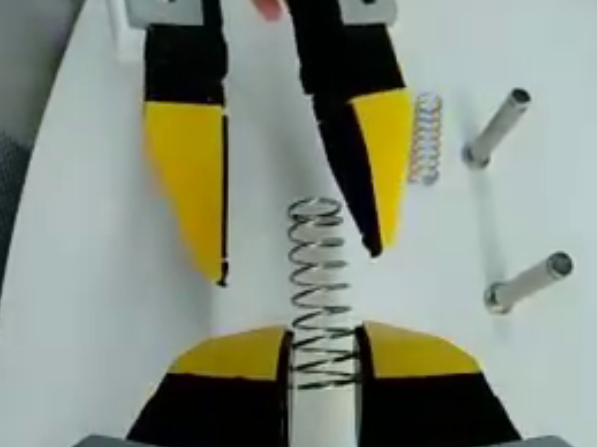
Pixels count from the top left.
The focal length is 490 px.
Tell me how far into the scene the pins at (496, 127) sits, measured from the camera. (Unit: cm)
Around 22.8 centimeters

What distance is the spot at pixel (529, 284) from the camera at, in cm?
Around 19.4 centimeters

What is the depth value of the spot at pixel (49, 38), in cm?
Around 25.9 centimeters

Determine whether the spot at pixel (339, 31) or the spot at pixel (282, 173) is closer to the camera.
The spot at pixel (339, 31)

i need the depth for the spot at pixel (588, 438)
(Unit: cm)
Around 20.2 centimeters

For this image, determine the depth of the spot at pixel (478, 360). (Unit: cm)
Around 21.6 centimeters

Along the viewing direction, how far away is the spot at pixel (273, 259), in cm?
Around 22.7 centimeters

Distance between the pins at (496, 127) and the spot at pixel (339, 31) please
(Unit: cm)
Around 12.8 centimeters

